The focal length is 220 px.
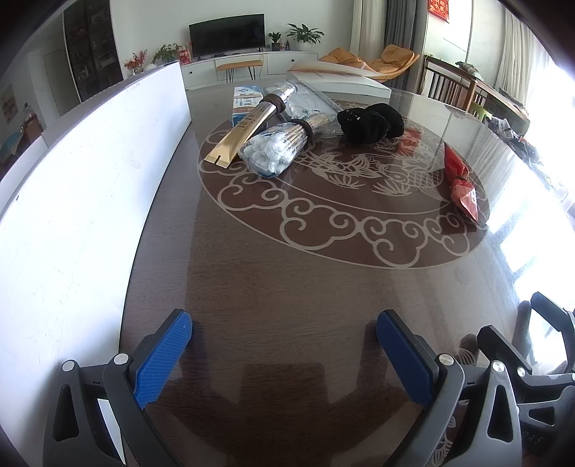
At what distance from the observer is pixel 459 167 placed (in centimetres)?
17.2

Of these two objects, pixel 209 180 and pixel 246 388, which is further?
pixel 209 180

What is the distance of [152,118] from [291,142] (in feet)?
0.44

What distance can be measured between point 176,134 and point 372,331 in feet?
0.92

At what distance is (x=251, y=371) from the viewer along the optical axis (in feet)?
0.33

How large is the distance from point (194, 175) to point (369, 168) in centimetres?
16.9

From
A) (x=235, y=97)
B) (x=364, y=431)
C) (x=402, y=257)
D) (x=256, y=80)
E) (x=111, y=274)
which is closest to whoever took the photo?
(x=364, y=431)

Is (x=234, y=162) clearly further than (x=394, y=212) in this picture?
Yes

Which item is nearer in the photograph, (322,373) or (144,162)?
(322,373)

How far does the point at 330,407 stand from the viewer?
3.47 inches

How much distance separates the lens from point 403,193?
0.17 metres

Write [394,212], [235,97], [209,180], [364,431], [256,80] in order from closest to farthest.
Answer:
[364,431]
[394,212]
[209,180]
[235,97]
[256,80]

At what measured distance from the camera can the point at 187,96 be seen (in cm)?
37.4

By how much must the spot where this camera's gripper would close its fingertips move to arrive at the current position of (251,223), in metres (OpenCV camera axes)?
(-0.021, -0.053, 0.024)

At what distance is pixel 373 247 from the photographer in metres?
0.14

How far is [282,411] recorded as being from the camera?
8.8 cm

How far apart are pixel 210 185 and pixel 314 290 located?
125 mm

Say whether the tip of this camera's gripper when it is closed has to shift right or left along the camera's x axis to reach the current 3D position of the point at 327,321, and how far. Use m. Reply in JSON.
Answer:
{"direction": "right", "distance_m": 0.025}

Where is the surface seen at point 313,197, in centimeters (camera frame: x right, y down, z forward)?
(2.5, -4.1, 16.9)

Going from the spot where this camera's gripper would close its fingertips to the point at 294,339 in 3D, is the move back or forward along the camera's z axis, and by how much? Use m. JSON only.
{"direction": "back", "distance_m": 0.021}

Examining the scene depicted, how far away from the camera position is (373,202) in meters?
0.17

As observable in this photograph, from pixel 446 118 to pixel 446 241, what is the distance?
0.44 m

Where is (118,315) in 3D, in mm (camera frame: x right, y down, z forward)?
(-103, 42, 107)

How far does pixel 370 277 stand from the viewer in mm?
130

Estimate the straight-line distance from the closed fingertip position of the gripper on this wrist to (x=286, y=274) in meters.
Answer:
0.02

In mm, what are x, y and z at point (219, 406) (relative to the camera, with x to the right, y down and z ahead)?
(-31, 80, 89)

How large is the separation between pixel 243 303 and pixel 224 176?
0.390 feet
